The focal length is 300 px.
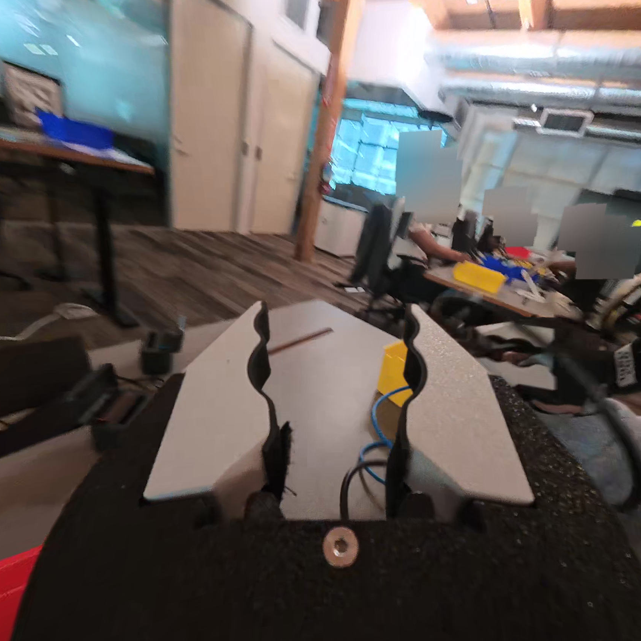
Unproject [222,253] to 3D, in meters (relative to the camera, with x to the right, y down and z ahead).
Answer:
(-1.132, -0.771, 3.696)

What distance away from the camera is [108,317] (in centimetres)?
191.6

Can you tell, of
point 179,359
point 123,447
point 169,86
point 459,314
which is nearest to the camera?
point 123,447

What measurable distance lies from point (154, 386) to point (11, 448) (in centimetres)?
17.3

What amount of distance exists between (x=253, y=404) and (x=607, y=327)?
12.019ft

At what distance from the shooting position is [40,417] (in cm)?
43.2

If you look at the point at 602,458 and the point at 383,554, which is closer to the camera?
the point at 383,554

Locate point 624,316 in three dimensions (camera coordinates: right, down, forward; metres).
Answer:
(2.720, -0.028, 2.579)

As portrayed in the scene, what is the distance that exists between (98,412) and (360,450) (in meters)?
0.36

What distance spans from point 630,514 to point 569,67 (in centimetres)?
519.3

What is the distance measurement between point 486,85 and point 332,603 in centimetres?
614.7

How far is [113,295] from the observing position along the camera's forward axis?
6.334 feet

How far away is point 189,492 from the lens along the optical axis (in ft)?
0.20

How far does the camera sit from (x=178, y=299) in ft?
7.66

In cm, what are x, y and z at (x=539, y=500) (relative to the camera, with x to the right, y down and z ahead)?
(4.3, 3.6, 5.6)

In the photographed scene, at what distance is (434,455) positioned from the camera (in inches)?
2.58

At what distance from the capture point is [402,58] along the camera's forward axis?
164.34 inches

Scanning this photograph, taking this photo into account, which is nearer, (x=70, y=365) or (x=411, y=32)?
(x=70, y=365)

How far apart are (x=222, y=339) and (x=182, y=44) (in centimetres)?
453.8

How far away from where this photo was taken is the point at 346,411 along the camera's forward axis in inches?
22.22

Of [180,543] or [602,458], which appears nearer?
[180,543]

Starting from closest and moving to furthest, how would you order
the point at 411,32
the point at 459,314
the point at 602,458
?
the point at 602,458 < the point at 459,314 < the point at 411,32

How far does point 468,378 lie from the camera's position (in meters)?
0.09
